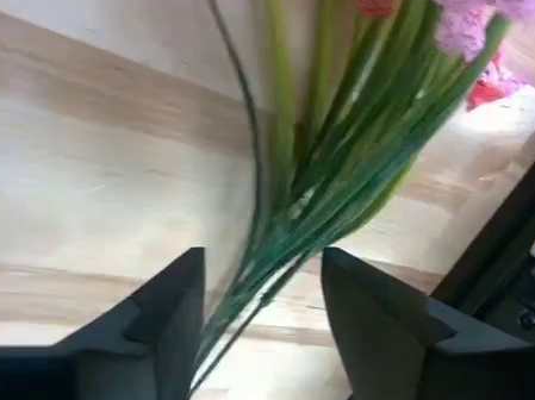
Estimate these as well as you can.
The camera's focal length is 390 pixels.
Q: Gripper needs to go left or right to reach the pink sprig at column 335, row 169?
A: right
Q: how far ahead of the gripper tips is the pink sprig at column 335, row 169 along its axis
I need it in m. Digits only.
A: 0.030
